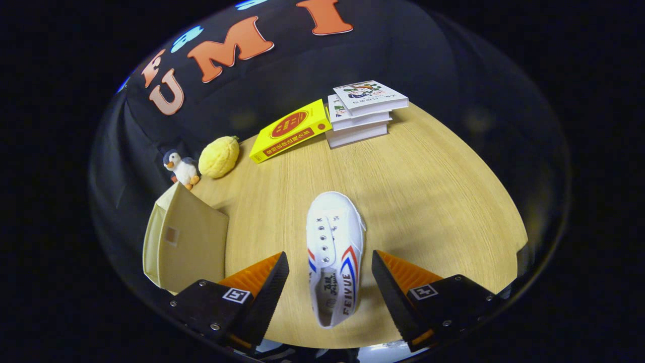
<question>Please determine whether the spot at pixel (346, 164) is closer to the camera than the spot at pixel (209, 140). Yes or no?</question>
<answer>yes</answer>
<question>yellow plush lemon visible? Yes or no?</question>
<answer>yes</answer>
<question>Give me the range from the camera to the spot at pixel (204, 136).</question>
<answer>Its depth is about 66.6 centimetres.</answer>
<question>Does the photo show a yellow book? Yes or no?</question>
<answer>yes</answer>
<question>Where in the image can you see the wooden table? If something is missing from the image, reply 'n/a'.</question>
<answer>(428, 202)</answer>
